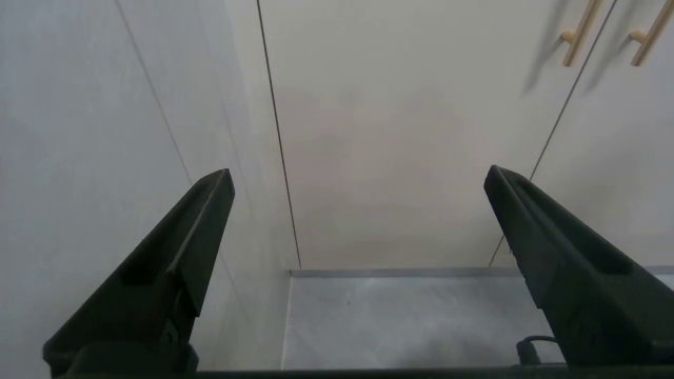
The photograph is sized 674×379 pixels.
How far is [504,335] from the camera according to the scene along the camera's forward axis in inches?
26.97

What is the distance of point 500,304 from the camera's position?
72.3 centimetres

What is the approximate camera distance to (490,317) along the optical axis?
2.319ft

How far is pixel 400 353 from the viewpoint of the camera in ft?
2.169

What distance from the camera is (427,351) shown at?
0.665 m
